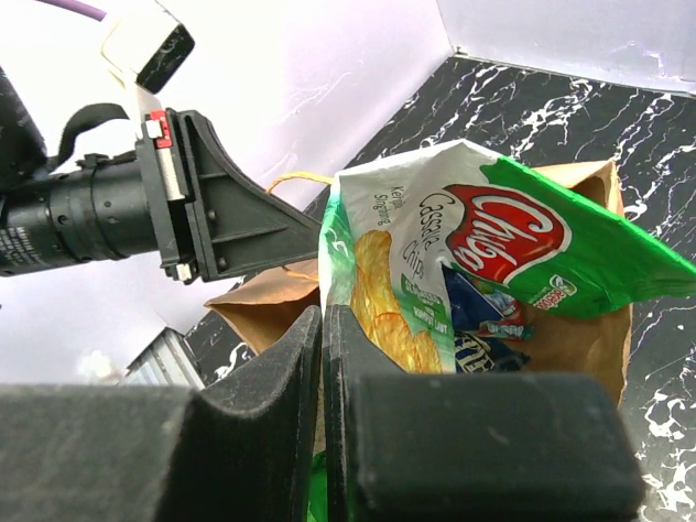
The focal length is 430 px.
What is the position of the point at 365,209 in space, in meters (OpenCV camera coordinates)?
(0.007, -0.020, 0.170)

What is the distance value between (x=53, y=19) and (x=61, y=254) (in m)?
0.374

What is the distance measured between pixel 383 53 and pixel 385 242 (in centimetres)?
66.2

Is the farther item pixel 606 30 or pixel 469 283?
pixel 606 30

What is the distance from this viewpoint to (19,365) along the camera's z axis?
0.621m

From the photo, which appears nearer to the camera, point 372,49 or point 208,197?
point 208,197

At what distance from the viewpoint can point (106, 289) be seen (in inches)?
25.46

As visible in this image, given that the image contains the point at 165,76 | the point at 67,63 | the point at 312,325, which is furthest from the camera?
the point at 67,63

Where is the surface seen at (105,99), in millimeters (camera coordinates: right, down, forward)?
(-300, -199, 532)

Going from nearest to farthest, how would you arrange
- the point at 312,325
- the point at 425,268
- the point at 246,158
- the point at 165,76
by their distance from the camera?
1. the point at 312,325
2. the point at 425,268
3. the point at 165,76
4. the point at 246,158

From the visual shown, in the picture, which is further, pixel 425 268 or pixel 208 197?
pixel 208 197

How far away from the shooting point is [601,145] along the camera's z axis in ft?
1.842

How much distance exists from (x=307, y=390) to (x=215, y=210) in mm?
182

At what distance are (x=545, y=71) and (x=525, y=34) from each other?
2.58 inches

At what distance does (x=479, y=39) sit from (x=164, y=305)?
0.709 meters

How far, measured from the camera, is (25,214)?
9.42 inches

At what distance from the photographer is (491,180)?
0.165 meters

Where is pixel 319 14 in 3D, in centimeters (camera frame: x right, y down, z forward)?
(-4.2, -36.9, 64.7)

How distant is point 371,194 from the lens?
168 millimetres

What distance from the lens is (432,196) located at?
0.590ft

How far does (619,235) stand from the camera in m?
0.158

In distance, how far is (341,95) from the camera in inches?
28.95

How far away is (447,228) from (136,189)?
0.175 meters
